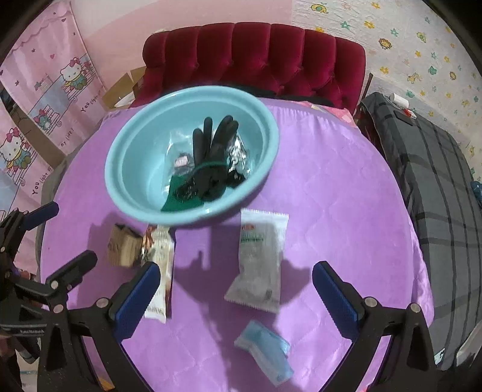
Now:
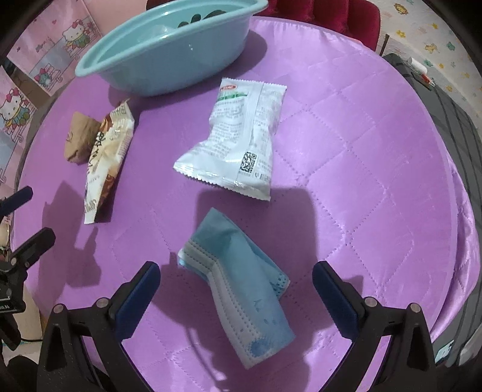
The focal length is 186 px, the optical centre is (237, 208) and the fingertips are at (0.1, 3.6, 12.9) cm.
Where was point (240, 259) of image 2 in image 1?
[266, 341]
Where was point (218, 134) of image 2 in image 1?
[248, 274]
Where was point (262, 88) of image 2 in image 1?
[272, 227]
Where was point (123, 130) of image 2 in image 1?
[166, 250]
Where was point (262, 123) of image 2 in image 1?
[275, 266]
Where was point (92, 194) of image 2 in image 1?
[159, 304]
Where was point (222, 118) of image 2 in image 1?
[248, 259]
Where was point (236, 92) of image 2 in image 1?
[255, 234]
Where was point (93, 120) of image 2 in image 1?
[135, 238]
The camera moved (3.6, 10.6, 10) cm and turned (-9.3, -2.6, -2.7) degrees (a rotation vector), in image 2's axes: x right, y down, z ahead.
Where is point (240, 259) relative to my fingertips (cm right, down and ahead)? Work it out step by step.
In image 1: (266, 341)
Lens distortion: too large to triangulate
Depth by eye ~ 10.7 cm
Right of the camera = (x - centre x) * depth / focal length = (240 - 237) * 10.7 / 186 = 0.2 cm
Down from the camera = (y - centre y) * depth / focal length = (259 - 208) * 10.7 / 186 = 2.9 cm
Offset = (right, down, depth) - fingertips = (0.2, 2.9, 10.7) - (0.1, 3.6, 12.9) = (0.1, -0.7, -2.2) cm
If I closed now, would that point be between the fingertips? maybe
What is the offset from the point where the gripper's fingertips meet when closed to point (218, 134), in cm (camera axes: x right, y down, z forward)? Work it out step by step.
In image 1: (248, 274)
Lens distortion: too large to triangulate
Depth by eye ~ 13.6 cm
Right of the camera ~ -1.5 cm
Down from the camera ~ -5.8 cm
Offset = (right, down, depth) - fingertips = (-1.5, -5.8, 13.6) - (0.1, 3.6, 12.9) = (-1.6, -9.4, 0.7) cm
If I closed now, would that point be between the fingertips? no
